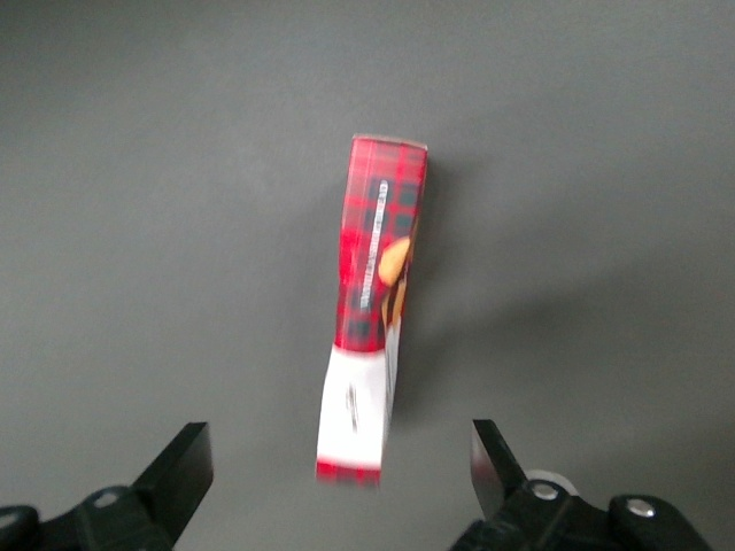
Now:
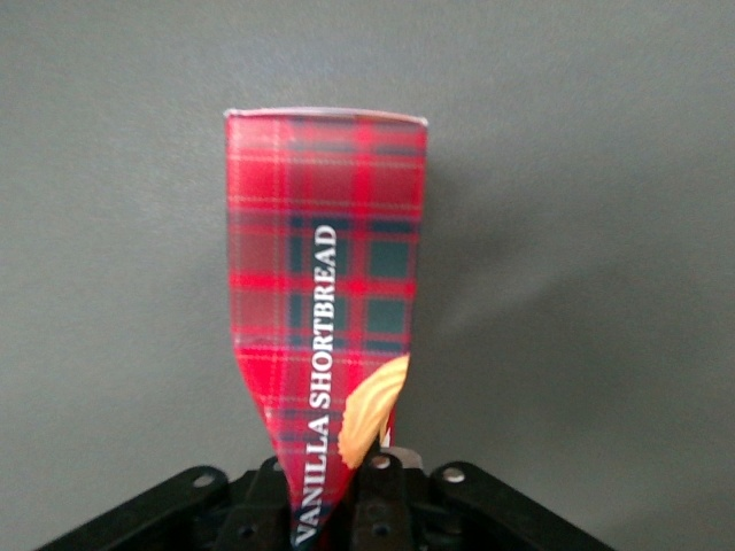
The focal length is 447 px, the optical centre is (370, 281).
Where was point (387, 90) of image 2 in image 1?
[399, 120]
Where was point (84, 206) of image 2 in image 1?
[218, 185]
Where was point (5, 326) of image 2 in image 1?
[165, 257]
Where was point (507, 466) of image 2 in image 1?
[469, 355]
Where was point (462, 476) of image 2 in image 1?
on the gripper
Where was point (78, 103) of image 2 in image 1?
[219, 126]
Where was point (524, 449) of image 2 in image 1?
[480, 344]
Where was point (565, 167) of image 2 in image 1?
[504, 167]
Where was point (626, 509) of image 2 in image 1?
[545, 386]
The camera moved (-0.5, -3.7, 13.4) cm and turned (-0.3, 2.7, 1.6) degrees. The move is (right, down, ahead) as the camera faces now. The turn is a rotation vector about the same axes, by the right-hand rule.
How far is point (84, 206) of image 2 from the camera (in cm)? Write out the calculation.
Same point in image 1: (218, 185)
Lens distortion: small
Without the rotation = (218, 185) rotated by (0.3, -2.7, -1.6) degrees = (191, 185)
Parallax in x = 191 − 84 = 107 px
Pixels from centre = 191 − 370 = -179 px
Depth = (focal length × move right − pixels from centre × move ahead) ÷ parallax = (447 × (-0.5) − (-179) × 13.4) ÷ 107 = (-223.5 − (-2398.6)) ÷ 107 = 2175.1 ÷ 107 = 20.3 cm
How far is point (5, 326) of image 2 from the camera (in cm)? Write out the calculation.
Same point in image 1: (165, 257)
Lens distortion: small
Without the rotation = (165, 257) rotated by (0.3, -2.7, -1.6) degrees = (138, 260)
Parallax in x = 138 − 5 = 133 px
Pixels from centre = 138 − 370 = -232 px
Depth = (focal length × move right − pixels from centre × move ahead) ÷ parallax = (447 × (-0.5) − (-232) × 13.4) ÷ 133 = (-223.5 − (-3108.8)) ÷ 133 = 2885.3 ÷ 133 = 21.7 cm
